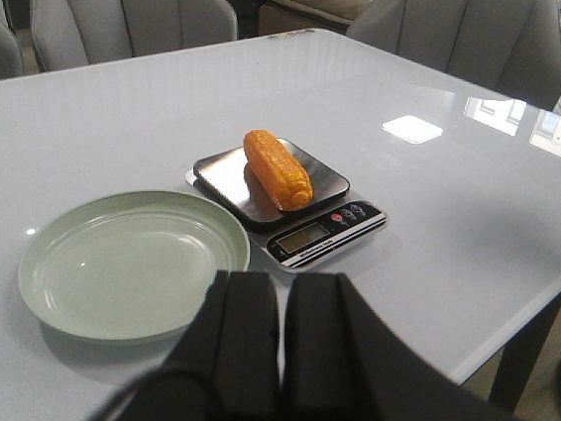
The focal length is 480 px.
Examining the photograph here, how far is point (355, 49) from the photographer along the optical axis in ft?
3.50

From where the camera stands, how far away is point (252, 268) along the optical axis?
475mm

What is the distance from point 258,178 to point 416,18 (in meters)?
0.81

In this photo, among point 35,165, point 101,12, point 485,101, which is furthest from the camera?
point 101,12

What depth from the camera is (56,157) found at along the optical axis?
0.63 meters

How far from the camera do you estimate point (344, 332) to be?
91 millimetres

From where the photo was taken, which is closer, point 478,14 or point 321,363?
point 321,363

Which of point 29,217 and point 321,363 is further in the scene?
point 29,217

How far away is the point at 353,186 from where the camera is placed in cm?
61.3

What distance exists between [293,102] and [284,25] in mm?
1246

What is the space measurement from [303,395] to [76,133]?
2.260 feet

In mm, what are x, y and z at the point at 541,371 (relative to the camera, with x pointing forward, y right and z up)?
(1396, 737, -455)

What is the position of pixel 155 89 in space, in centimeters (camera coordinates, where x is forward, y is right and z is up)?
(82.7, -21.4, 20.7)

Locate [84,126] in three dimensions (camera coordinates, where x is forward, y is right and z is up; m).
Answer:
(0.704, -0.283, 0.122)

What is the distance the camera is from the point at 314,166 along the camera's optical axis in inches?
22.46

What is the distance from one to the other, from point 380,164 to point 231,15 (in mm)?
739

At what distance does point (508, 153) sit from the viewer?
0.71 metres

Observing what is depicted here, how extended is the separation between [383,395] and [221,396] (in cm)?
2.4

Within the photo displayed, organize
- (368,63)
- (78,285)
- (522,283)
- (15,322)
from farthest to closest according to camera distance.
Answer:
1. (368,63)
2. (522,283)
3. (78,285)
4. (15,322)

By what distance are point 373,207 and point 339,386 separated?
1.530 feet

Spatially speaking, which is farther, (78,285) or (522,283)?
(522,283)

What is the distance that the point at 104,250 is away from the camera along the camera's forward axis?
47.8 centimetres

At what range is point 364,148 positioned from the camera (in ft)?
2.28
